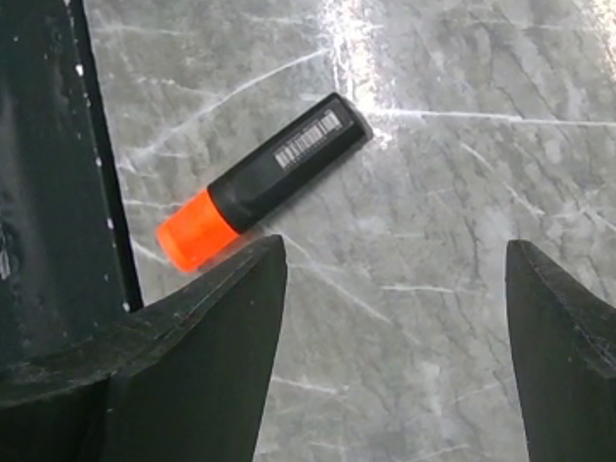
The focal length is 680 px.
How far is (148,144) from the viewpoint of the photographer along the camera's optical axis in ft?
1.118

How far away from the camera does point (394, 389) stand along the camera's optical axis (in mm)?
294

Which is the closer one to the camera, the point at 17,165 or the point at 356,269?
the point at 356,269

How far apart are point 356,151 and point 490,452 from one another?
0.140 meters

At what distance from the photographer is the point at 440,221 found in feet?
0.934

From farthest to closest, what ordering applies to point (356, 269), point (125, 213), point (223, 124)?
point (125, 213) > point (223, 124) > point (356, 269)

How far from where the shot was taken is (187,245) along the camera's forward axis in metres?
0.315

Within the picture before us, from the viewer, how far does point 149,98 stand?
1.116 feet

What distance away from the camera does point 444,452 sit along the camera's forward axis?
287 millimetres

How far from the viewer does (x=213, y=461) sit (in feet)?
0.347

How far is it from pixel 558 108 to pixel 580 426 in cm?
21.3

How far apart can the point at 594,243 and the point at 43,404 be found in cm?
24.0

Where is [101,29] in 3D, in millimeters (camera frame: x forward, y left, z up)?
(351, 103, 102)

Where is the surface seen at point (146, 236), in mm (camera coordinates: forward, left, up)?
(341, 76, -2)

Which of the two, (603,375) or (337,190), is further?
(337,190)

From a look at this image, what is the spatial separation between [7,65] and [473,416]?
291 millimetres

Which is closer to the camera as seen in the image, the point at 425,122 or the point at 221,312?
the point at 221,312

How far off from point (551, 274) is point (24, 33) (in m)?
0.333

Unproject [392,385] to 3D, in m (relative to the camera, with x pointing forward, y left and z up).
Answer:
(0.295, -0.037, -0.067)

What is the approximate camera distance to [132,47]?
0.344 meters

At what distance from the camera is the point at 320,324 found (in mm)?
307

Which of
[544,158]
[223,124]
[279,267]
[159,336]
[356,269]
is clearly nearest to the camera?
[159,336]

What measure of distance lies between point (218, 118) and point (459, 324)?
14.7 cm
